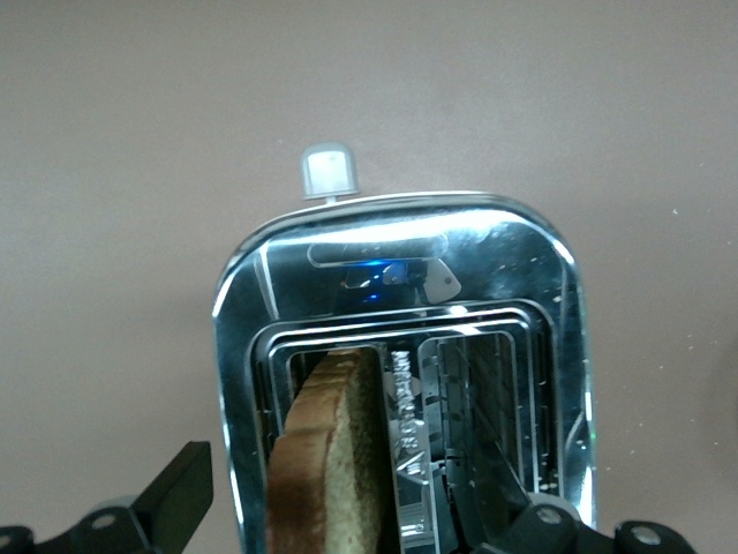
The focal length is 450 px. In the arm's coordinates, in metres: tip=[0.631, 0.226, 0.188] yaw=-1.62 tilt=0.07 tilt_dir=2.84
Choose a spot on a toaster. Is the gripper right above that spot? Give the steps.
Toaster: at (392, 231)
Where the gripper would land: (344, 451)
Error right in the image ≈ 0.019 m
Error up in the image ≈ 0.080 m
Image right, in the arm's axes = (cos(yaw), sin(yaw)) = (cos(-1.62), sin(-1.62)) = (-0.049, -0.999)
Image up, in the arm's axes = (-sin(yaw), cos(yaw)) = (0.999, -0.049)
Move = error right · image right + error up · image up = 0.019 · (-0.049, -0.999) + 0.080 · (0.999, -0.049) = (0.079, -0.023) m
New position = tip + move = (0.631, 0.226) + (0.079, -0.023) = (0.710, 0.203) m
Length of the move = √(0.079² + (-0.023)²) = 0.082 m
Lined up (within 0.02 m)? 0.082 ≥ 0.02, so no
